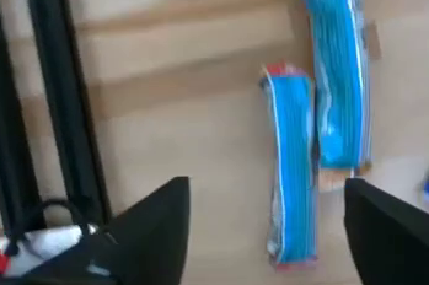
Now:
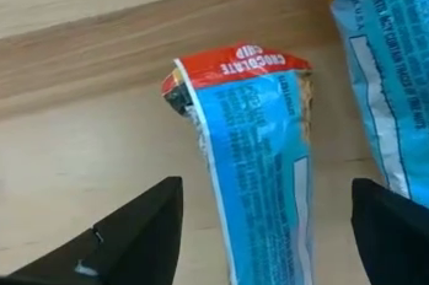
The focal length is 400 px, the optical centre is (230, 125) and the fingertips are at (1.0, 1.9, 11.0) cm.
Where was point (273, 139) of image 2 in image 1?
[298, 99]
